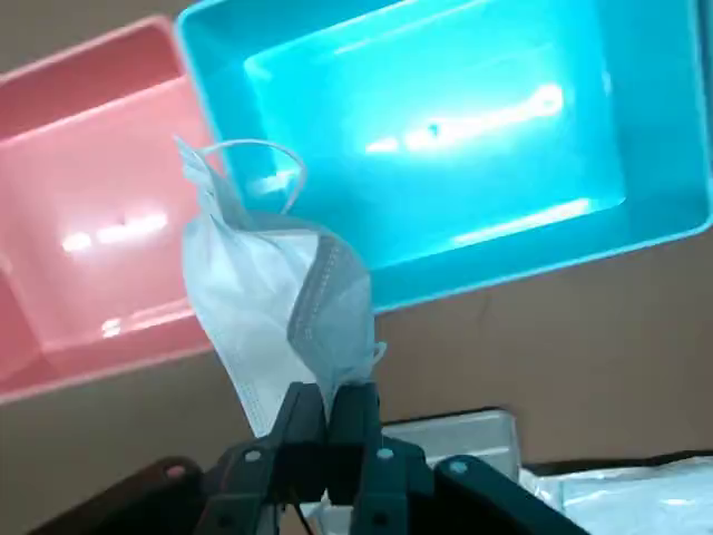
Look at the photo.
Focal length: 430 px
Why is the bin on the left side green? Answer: It's actually pink, not green.
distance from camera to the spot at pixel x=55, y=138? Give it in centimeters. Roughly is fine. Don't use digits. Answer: forty-two centimetres
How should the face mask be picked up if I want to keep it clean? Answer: Hold it by the ear loops.
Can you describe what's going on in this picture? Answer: A black gripper is holding a light blue disposable face mask above a brownish surface. Behind it are two empty plastic bins, one pink and one bright blue. Near the bottom there is also a clear container and some shiny clear plastic.
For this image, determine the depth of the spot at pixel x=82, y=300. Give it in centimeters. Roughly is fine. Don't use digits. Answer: forty-six centimetres
